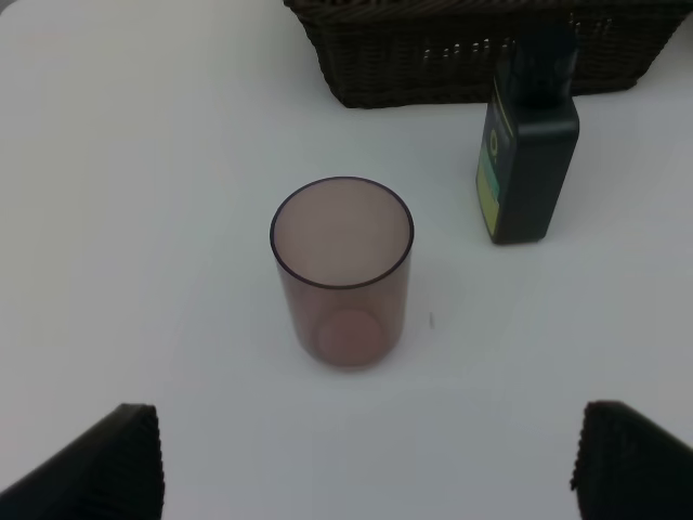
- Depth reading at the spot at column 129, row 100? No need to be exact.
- 20 in
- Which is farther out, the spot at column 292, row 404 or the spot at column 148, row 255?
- The spot at column 148, row 255
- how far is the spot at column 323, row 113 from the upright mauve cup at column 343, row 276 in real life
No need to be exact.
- 7 in
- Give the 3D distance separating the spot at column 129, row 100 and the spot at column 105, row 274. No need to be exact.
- 6 in
